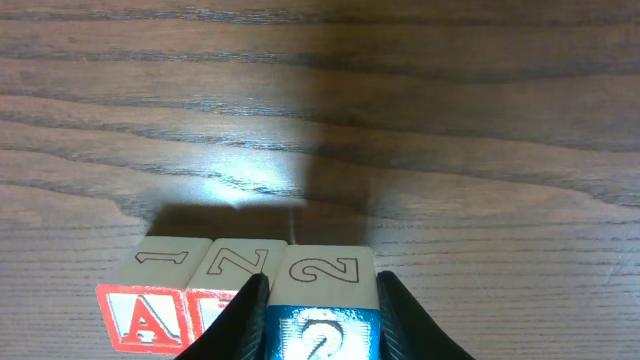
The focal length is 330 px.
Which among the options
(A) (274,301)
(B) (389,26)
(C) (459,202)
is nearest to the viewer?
(A) (274,301)

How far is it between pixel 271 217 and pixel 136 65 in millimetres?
71

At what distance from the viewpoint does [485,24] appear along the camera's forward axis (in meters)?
0.100

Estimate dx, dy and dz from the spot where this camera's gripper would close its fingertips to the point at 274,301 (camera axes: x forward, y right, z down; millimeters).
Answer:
(-14, -10, -4)

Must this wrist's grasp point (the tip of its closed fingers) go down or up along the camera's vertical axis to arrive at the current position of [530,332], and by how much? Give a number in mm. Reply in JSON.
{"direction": "down", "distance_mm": 34}

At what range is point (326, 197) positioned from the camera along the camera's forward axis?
0.407 ft

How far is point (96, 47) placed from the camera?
107 millimetres

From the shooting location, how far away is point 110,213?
0.428 feet

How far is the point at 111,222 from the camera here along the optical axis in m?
0.132

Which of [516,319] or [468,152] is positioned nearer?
[468,152]

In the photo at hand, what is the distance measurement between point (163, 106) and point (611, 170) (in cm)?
16.1

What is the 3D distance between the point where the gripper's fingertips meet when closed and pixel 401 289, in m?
0.027

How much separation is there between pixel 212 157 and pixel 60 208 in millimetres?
69

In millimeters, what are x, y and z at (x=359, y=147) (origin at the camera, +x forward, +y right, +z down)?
(116, 15, -11)

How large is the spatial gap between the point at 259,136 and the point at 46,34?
7.7 centimetres

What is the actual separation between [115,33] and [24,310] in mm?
139

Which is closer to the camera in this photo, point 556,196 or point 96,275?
point 556,196

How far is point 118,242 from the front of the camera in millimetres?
135

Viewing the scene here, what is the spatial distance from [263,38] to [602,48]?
107mm

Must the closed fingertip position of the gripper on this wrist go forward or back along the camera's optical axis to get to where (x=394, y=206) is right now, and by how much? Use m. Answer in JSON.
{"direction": "forward", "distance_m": 0.029}

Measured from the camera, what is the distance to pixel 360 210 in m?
0.125

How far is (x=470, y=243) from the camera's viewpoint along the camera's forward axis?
12.9cm

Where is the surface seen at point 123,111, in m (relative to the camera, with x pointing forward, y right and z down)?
(0.115, -0.069, -0.024)

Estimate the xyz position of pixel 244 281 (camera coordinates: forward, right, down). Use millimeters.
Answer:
(107, -24, 34)

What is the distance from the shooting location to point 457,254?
0.430 ft

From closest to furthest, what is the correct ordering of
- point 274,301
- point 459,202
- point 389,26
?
point 274,301 < point 389,26 < point 459,202
